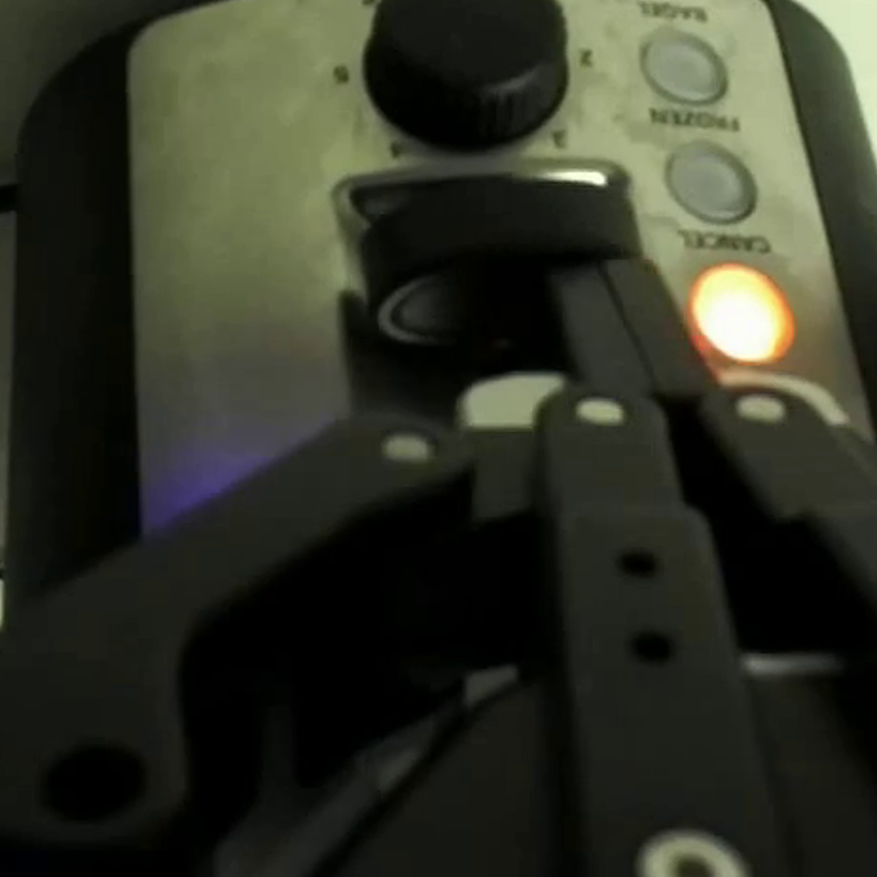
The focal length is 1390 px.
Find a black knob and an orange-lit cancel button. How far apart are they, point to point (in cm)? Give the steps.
Black knob: pixel (472, 33), depth ~ 19.4 cm
Orange-lit cancel button: pixel (741, 317), depth ~ 18.8 cm
Offset in the image plane ~ 5.3 cm
Depth offset = 19.4 - 18.8 = 0.6 cm
Straight-line distance = sqrt(offset in the image plane**2 + depth offset**2) = sqrt(5.3**2 + 0.6**2) = 5.3 cm
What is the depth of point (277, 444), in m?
0.18
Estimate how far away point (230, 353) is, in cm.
19.2
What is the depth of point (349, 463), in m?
0.12
